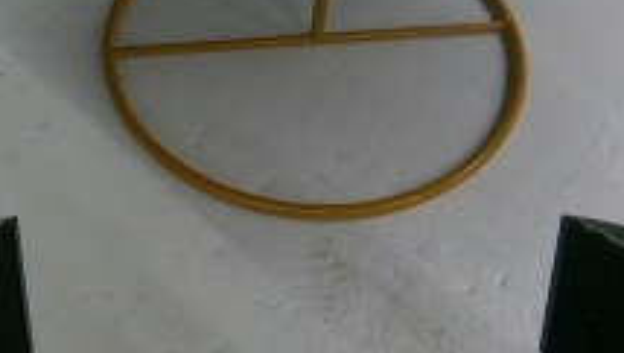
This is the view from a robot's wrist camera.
Question: Tell me which of the point at (468, 147) and the point at (491, 322) sits nearer to the lens.
Answer: The point at (491, 322)

Question: Tell me how much more distant the point at (211, 269) is than the point at (13, 269).
Answer: 10.0 centimetres

Question: Range to the point at (479, 223)?
Answer: 21.2 centimetres

Question: What's the camera's distance to the point at (217, 287)?
Answer: 18.9 centimetres

Question: i need the depth for the point at (156, 173)
Answer: 20.9 centimetres

